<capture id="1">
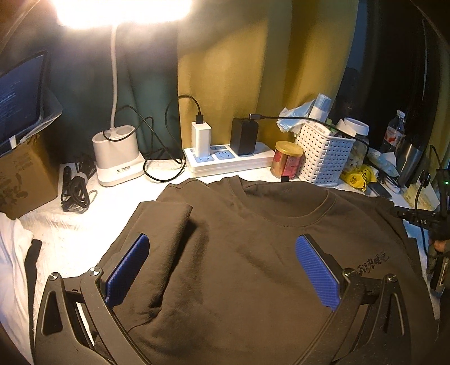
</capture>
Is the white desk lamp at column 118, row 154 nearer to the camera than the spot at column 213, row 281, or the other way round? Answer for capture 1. The spot at column 213, row 281
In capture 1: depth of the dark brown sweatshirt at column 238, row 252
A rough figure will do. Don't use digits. Nineteen centimetres
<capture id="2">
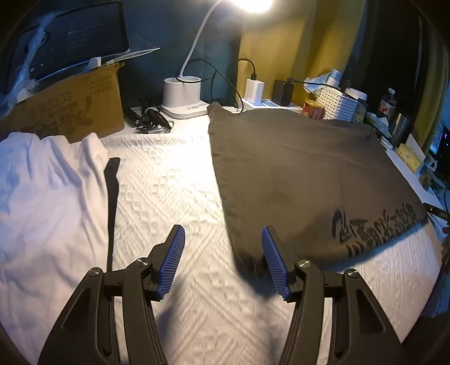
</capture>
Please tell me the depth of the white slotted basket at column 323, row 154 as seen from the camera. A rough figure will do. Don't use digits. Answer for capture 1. Twenty-six centimetres
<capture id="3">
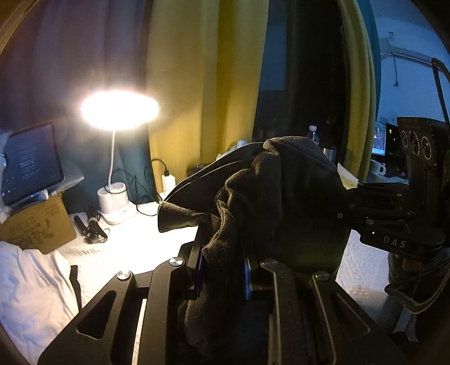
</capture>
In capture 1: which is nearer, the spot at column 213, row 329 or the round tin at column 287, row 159 The spot at column 213, row 329
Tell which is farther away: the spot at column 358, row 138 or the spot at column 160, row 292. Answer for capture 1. The spot at column 358, row 138
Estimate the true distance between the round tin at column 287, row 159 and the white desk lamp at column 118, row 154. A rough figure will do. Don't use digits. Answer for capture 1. Thirty-one centimetres
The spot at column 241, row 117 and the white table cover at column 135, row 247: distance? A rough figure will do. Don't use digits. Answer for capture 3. Forty-four centimetres
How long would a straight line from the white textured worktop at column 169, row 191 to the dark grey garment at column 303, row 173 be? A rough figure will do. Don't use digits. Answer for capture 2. Eighteen centimetres
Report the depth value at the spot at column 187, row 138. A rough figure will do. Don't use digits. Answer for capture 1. Thirty-two centimetres
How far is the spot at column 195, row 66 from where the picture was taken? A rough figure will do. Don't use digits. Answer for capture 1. Twenty-three centimetres
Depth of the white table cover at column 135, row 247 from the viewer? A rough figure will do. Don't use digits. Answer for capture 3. Thirty-one centimetres
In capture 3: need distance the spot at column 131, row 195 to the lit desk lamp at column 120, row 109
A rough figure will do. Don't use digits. Twenty-nine centimetres
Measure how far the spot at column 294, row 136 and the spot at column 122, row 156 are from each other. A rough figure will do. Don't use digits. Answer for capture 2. Thirty centimetres
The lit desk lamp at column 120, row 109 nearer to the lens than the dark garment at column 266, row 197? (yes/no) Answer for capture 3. No
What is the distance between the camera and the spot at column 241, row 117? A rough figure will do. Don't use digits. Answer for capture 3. Forty-seven centimetres
